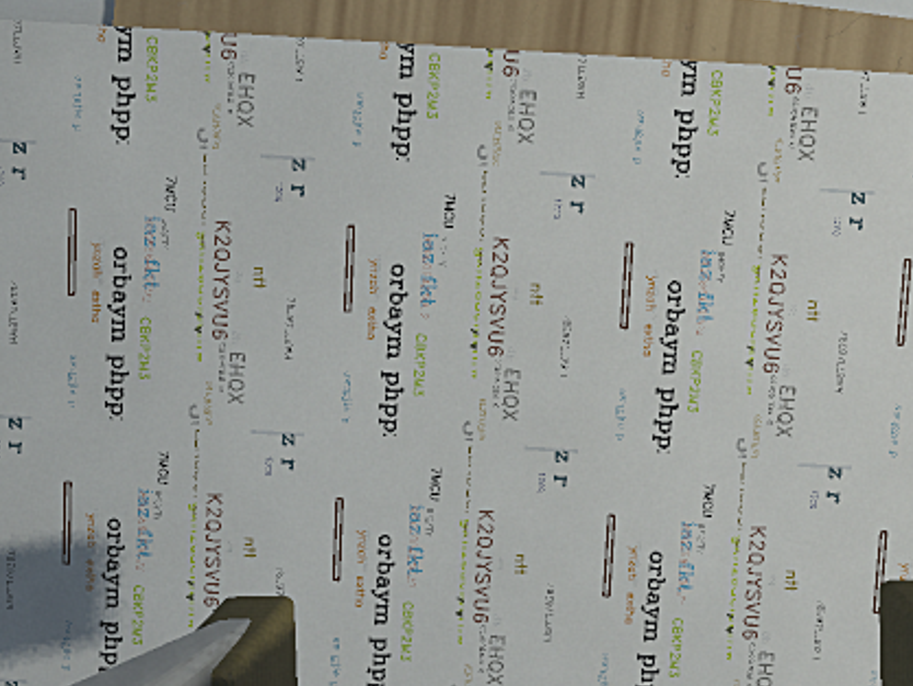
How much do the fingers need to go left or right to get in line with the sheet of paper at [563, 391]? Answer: Left 0.4 cm
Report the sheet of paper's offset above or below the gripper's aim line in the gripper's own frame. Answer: Up 2.1 cm
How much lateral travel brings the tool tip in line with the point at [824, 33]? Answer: Right 5.5 cm
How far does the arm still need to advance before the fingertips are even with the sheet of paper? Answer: Around 9.8 cm
